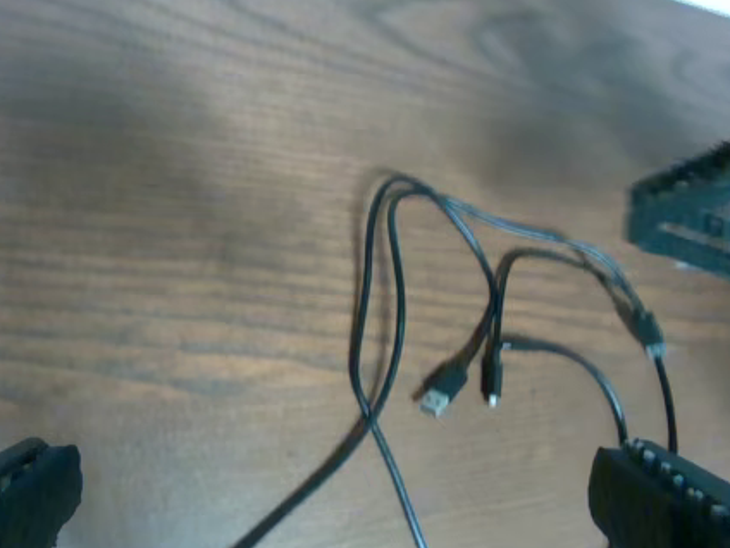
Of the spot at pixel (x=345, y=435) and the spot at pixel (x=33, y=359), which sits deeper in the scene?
The spot at pixel (x=345, y=435).
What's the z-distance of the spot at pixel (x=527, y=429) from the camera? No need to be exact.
0.35 m.
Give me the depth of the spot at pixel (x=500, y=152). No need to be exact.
0.41 m.
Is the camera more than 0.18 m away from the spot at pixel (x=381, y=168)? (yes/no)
Yes.
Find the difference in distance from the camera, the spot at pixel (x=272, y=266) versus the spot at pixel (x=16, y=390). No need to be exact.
0.07 m.
